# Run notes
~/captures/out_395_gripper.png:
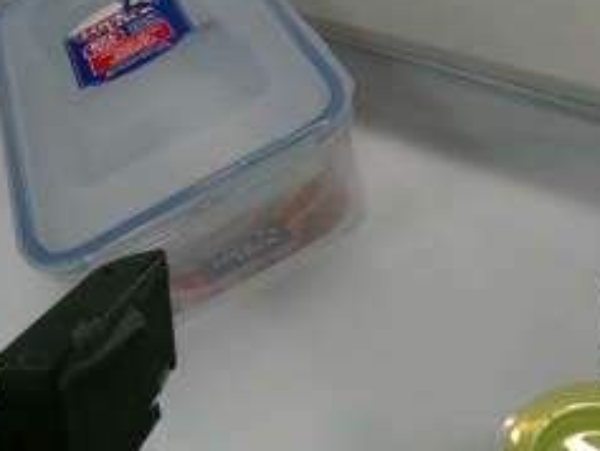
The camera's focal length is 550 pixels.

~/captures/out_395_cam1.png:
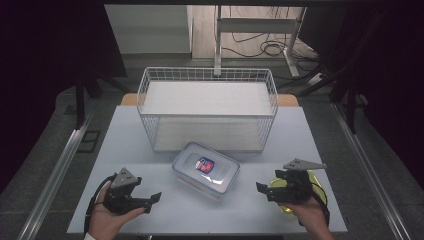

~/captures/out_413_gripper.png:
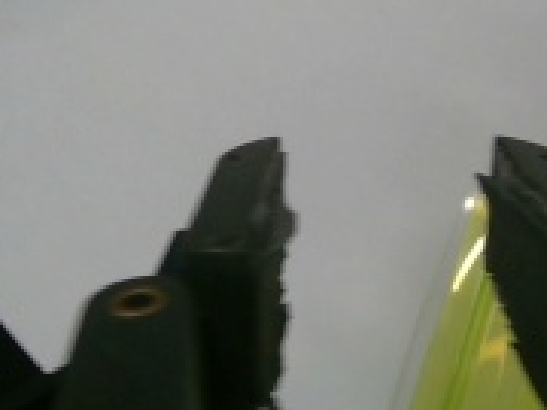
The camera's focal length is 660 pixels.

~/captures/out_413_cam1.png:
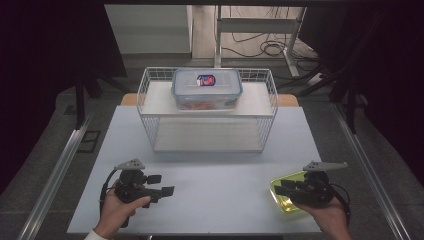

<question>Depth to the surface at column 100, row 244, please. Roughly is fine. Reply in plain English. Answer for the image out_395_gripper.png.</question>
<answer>The depth is 0.18 m.</answer>
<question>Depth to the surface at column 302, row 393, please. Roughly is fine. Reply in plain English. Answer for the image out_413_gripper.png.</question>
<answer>Roughly 0.21 m from the viewpoint.</answer>
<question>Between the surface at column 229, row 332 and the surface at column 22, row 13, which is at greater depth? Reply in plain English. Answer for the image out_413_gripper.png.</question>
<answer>I think the surface at column 22, row 13.</answer>
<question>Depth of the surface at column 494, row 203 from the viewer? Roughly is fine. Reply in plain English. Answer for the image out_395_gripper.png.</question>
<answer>Its depth is about 0.23 m.</answer>
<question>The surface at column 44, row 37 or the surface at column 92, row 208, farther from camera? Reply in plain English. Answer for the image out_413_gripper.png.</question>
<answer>Looks like the surface at column 44, row 37.</answer>
